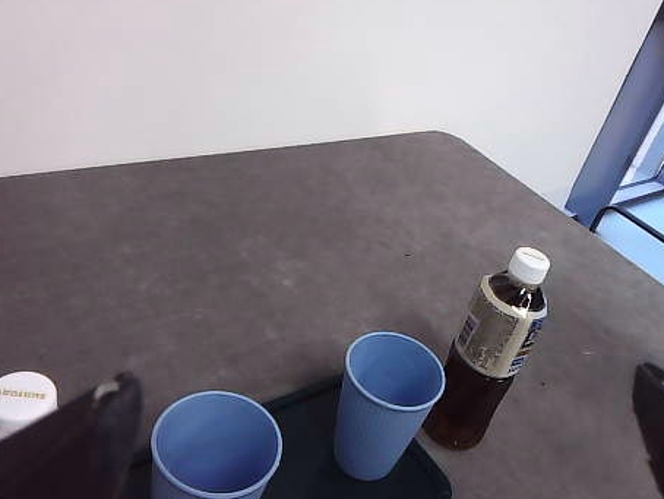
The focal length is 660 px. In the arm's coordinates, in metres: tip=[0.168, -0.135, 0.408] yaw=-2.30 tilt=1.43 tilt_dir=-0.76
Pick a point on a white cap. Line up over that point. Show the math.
White cap: pixel (21, 400)
Going straight down, the gripper lands: below the image
Offset right in the image ~ -0.133 m
Offset up in the image ~ 0.136 m
Image right, in the arm's axes = (cos(yaw), sin(yaw)) = (cos(-2.30), sin(-2.30)) = (-0.666, -0.746)
Image up, in the arm's axes = (-sin(yaw), cos(yaw)) = (0.746, -0.666)
Move = offset right * image right + offset up * image up = -0.133 * (-0.666, -0.746) + 0.136 * (0.746, -0.666) = (0.190, 0.009) m
New position = tip + move = (0.168, -0.135) + (0.190, 0.009) = (0.358, -0.126) m
Distance to move = sqrt(0.190**2 + 0.009**2) = 0.190 m
Lined up before moving (within 0.02 m)? 0.190 >= 0.02, so no
